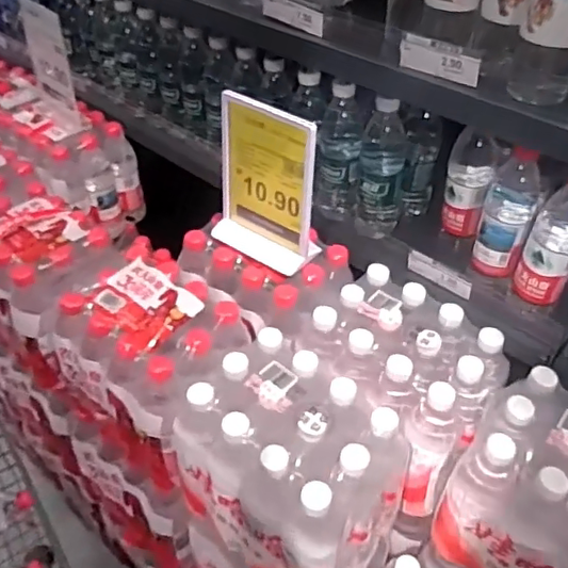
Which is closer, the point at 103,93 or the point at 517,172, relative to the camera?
the point at 517,172

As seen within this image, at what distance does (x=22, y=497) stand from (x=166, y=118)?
0.803 meters

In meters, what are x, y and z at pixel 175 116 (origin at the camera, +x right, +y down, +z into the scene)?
(-0.211, -0.326, 1.164)

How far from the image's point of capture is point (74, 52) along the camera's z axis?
1.325 meters

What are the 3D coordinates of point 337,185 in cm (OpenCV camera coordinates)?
(8.4, -15.5, 94.1)

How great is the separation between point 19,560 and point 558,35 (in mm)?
1264

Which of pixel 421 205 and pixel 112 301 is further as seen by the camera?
pixel 421 205

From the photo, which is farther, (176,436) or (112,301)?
(112,301)

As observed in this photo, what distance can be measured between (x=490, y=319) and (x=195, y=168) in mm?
699

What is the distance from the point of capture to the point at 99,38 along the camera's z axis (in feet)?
4.005

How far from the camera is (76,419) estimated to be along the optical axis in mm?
1025

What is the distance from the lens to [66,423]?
1055 millimetres

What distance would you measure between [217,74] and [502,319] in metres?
0.601

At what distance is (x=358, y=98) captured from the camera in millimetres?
852

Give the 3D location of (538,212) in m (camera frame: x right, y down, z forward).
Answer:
(0.315, -0.089, 0.737)

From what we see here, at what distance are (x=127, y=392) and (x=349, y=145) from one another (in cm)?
46.8

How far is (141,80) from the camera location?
118.5 centimetres

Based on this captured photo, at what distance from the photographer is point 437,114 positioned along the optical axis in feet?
2.741

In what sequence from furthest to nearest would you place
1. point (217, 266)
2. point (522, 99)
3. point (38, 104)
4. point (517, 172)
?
point (38, 104)
point (217, 266)
point (517, 172)
point (522, 99)

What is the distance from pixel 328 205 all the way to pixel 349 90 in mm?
226

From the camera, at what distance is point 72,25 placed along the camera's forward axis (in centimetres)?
128.5

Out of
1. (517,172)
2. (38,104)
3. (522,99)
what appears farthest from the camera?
(38,104)

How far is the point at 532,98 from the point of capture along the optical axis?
2.090ft
